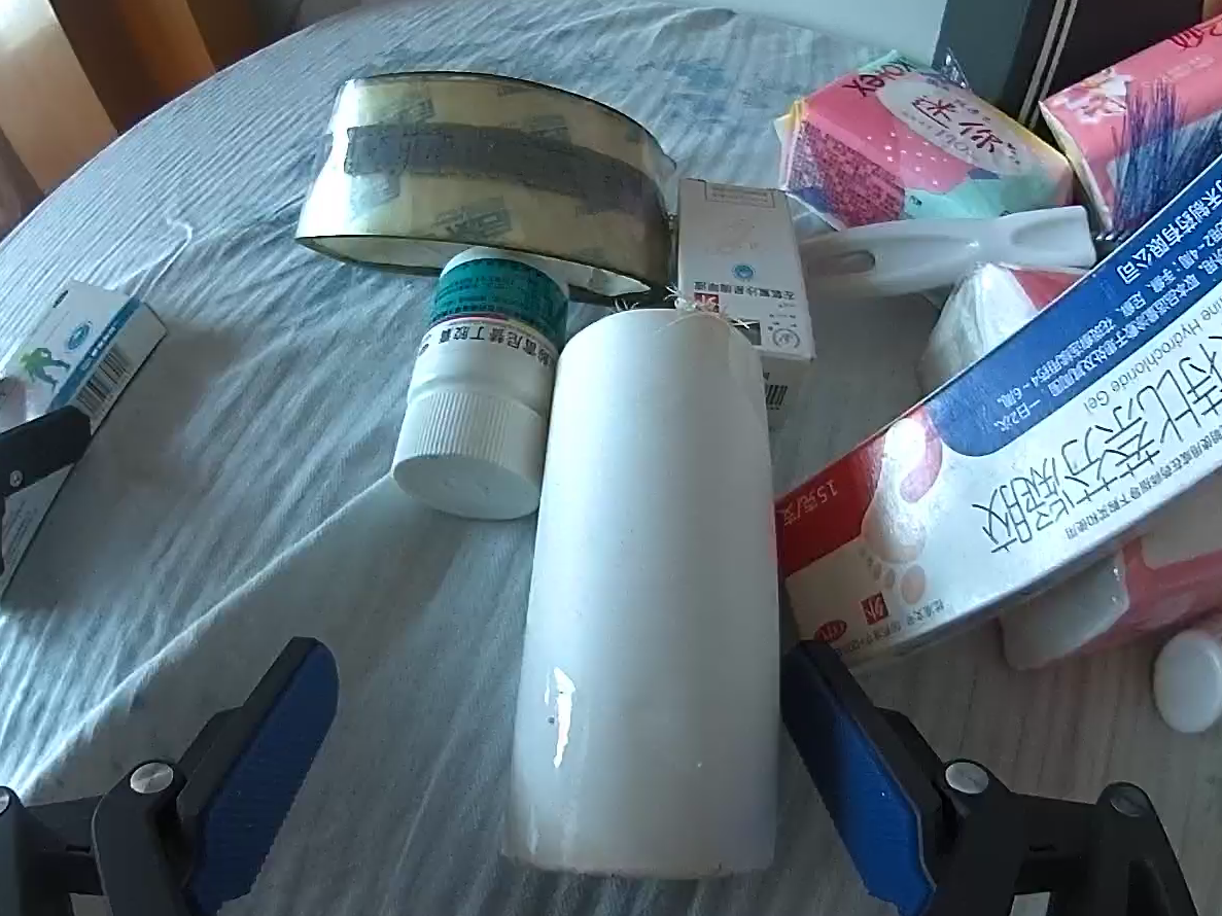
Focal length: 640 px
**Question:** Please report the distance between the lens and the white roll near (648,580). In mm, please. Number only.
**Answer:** 97

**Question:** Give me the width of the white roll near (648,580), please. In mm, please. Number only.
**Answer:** 42

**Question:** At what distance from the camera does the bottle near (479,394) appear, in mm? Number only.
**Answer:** 128

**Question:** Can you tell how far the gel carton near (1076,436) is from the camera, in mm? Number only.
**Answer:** 74

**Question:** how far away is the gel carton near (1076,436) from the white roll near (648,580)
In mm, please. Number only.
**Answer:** 74

